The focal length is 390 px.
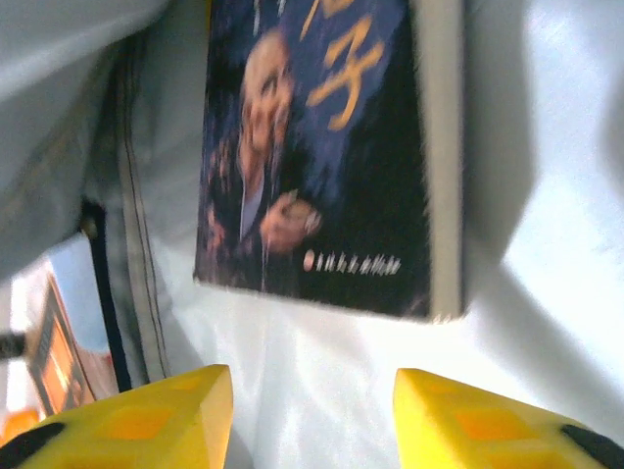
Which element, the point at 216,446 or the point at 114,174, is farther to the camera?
the point at 114,174

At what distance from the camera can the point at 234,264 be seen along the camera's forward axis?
18.2cm

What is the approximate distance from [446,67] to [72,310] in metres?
0.33

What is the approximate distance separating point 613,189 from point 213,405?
114 millimetres

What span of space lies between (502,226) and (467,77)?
2.00 inches

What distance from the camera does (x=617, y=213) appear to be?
10.3cm

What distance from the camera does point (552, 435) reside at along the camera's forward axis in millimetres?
61

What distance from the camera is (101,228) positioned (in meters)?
0.26

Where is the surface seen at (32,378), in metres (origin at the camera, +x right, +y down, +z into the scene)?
(-0.336, 0.173, 0.457)

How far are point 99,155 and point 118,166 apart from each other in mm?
14

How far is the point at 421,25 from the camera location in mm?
115

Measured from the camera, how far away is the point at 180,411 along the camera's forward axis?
68mm

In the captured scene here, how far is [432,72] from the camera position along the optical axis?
0.11m

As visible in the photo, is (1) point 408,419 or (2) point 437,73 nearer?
(1) point 408,419

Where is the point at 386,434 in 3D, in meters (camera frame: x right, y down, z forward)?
(0.030, 0.081, 0.156)

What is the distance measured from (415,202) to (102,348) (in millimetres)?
278

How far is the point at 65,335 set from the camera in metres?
0.38

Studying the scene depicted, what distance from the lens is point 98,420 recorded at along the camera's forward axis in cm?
6.5

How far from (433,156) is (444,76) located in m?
0.02

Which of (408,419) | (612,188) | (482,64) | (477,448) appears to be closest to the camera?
(477,448)

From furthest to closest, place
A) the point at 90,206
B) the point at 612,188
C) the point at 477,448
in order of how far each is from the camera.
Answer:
the point at 90,206 → the point at 612,188 → the point at 477,448

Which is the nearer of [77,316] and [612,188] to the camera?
[612,188]

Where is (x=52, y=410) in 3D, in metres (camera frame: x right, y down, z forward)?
(-0.280, 0.190, 0.410)
